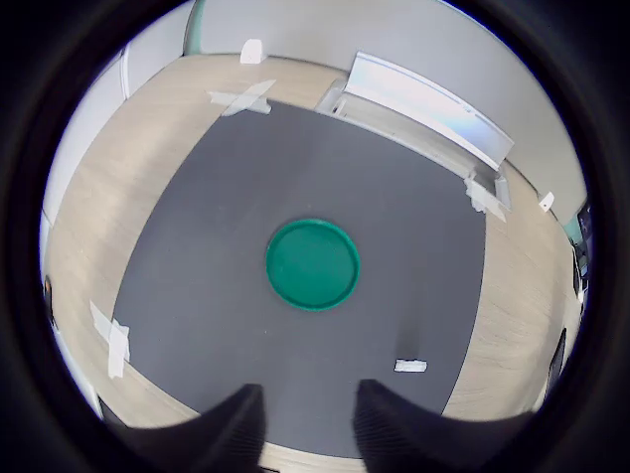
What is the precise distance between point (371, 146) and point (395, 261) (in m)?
0.151

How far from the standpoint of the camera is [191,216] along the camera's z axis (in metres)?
0.266

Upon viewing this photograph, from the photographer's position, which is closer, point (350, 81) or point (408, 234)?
point (408, 234)

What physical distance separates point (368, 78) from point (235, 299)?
375mm

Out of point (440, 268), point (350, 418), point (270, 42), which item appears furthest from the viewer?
point (270, 42)

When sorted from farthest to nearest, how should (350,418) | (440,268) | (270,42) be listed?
(270,42), (440,268), (350,418)

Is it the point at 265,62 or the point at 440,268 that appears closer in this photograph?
the point at 440,268

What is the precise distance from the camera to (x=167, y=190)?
0.273 metres

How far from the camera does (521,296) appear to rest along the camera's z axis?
0.289 m

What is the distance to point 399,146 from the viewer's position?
343 mm

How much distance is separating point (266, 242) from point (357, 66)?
31.6 cm

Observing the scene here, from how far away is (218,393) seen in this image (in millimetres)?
204

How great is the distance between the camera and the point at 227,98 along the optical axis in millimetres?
342

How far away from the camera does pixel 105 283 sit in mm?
217

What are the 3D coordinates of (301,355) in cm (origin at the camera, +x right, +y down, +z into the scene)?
(-1.2, 10.5, 23.2)

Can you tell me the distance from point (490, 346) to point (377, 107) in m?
0.396

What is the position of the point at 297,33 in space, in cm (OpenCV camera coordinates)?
(-3.1, -34.3, 32.2)

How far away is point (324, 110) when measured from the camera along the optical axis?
0.353 metres

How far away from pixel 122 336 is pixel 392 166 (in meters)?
0.384

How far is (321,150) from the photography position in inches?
12.58

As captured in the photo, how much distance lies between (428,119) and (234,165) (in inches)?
12.55

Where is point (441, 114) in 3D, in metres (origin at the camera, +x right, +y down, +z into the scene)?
(0.209, -0.205, 0.370)

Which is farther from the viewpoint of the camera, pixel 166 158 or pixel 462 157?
pixel 462 157
